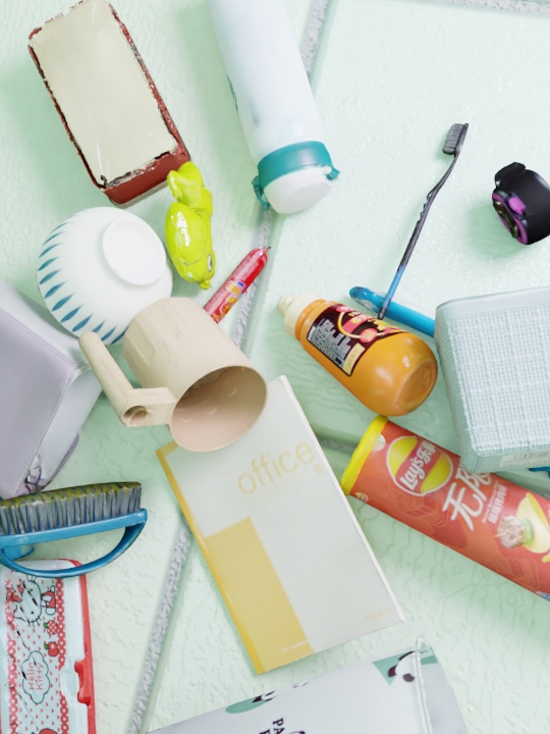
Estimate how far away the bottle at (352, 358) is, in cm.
74.8
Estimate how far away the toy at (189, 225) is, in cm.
79.3
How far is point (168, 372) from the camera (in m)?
0.690
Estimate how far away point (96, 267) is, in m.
0.743
